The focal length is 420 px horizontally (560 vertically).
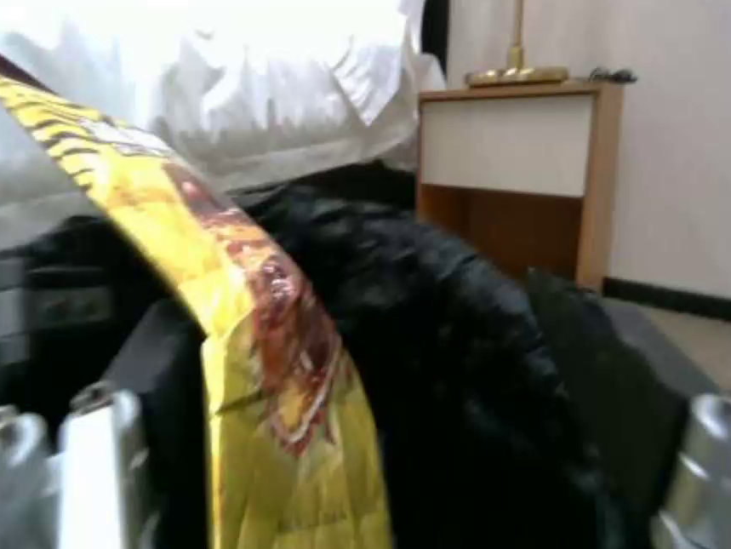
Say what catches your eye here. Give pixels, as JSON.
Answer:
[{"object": "wrapper", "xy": [265, 320]}]

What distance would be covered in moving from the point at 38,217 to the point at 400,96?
637mm

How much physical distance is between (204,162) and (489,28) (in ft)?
3.218

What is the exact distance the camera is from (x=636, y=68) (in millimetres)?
1060

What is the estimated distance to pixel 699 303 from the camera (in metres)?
1.072

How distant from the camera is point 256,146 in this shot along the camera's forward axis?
0.661 m

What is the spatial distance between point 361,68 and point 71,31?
48.9 centimetres

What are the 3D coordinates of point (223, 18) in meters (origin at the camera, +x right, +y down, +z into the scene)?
(-0.217, -0.293, 0.625)

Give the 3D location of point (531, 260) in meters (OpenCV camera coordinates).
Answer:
(0.486, -0.030, 1.225)

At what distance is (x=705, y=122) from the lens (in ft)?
3.293

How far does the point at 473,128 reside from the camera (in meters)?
0.922

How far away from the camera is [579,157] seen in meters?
0.817

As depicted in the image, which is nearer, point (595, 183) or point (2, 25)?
point (2, 25)

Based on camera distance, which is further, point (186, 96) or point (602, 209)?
point (602, 209)

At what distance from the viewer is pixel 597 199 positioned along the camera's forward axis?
2.962 ft

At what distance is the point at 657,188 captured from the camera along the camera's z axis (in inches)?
42.53

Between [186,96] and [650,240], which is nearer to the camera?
[186,96]

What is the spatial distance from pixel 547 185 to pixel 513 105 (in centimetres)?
14.2
